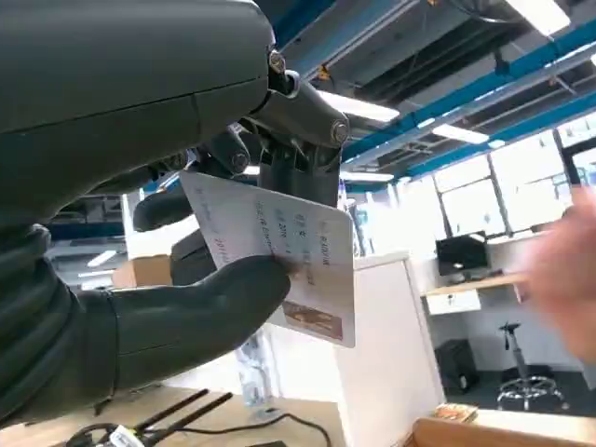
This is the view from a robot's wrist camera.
the surface at (479, 366) depth from viewpoint (mm) = 2379
the surface at (500, 256) z-depth (mm) = 2334
camera-to-surface at (399, 305) distance (mm) = 576
the surface at (372, 362) camera distance (mm) = 526
lens-to-surface at (389, 362) distance (mm) = 542
camera range to the surface at (387, 353) (mm) = 543
measured distance the surface at (387, 353) to the surface at (399, 305) (mm) = 72
